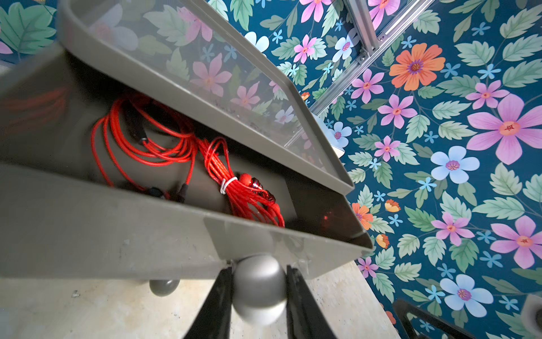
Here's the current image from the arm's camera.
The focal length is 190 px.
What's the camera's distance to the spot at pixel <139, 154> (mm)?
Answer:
125 mm
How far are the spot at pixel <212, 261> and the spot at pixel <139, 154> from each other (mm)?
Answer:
81 mm
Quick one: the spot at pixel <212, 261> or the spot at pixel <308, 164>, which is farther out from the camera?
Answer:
The spot at pixel <308, 164>
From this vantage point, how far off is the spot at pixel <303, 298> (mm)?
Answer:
70 mm
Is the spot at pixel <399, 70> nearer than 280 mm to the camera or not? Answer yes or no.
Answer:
No
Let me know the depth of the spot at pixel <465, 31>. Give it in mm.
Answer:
486 mm
